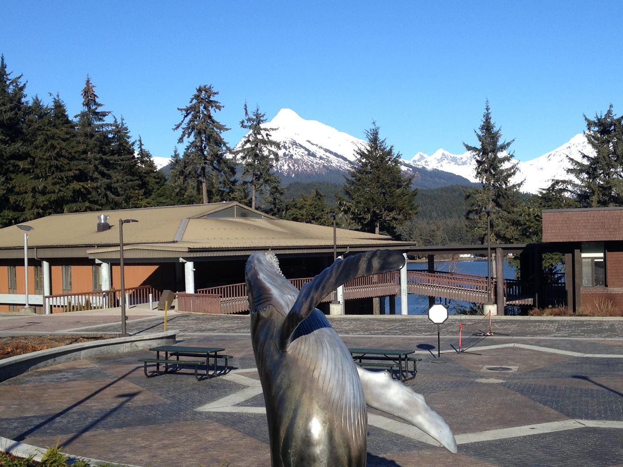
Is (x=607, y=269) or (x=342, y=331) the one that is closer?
(x=342, y=331)

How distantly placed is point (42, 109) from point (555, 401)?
7455 cm

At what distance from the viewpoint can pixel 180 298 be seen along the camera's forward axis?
3256cm

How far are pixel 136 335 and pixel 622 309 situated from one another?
72.9ft

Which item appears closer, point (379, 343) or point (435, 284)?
point (379, 343)

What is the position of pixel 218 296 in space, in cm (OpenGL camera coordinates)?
(-409, -280, -3172)

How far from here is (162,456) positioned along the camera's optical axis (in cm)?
999

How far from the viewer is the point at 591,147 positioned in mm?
61567

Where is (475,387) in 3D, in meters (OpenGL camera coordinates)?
(3.34, -3.14, -14.43)

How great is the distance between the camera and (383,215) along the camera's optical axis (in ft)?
222

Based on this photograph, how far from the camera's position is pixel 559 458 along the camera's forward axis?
31.5 feet

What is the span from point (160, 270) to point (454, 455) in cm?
3026

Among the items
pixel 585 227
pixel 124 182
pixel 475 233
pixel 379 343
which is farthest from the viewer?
pixel 124 182

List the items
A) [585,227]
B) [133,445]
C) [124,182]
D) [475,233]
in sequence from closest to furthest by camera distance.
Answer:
[133,445], [585,227], [475,233], [124,182]

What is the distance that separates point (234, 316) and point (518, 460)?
71.6 feet

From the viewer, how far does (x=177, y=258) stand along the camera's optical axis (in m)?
33.9

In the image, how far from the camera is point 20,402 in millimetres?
13719

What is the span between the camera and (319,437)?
17.5 ft

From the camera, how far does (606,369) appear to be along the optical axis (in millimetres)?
16255

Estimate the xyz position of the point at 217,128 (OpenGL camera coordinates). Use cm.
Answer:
(-955, 1064, -7369)

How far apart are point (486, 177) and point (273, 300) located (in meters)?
64.2

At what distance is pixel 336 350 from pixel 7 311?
40.3 meters
